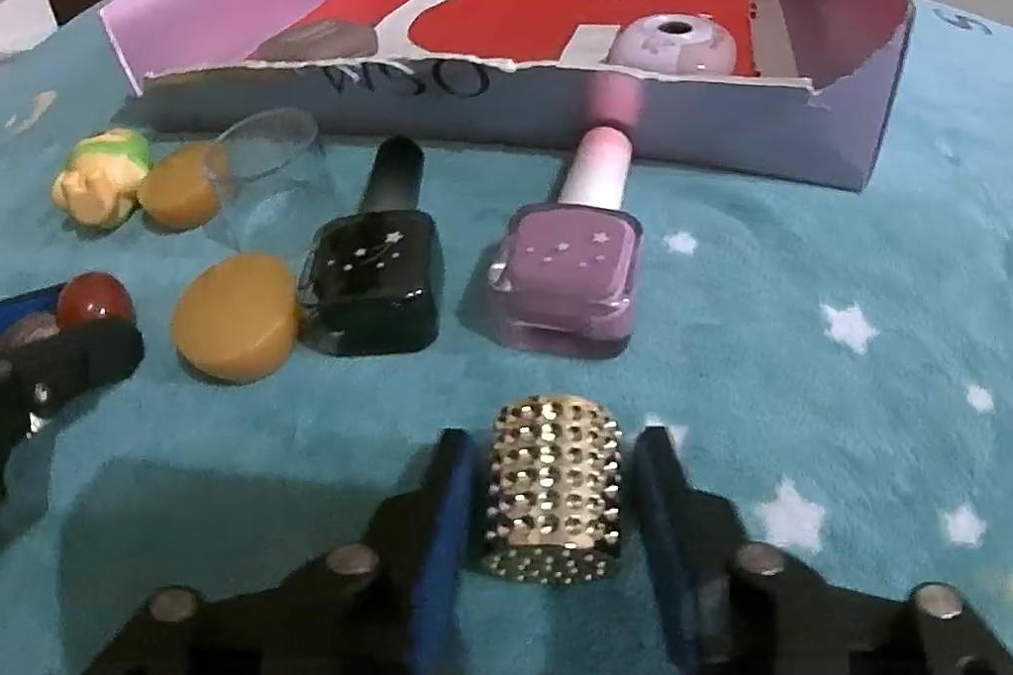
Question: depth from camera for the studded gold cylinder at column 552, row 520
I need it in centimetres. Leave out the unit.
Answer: 9.8

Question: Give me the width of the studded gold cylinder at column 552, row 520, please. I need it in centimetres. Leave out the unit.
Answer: 2.3

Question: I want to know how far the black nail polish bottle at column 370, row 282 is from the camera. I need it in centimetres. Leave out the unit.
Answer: 14.0

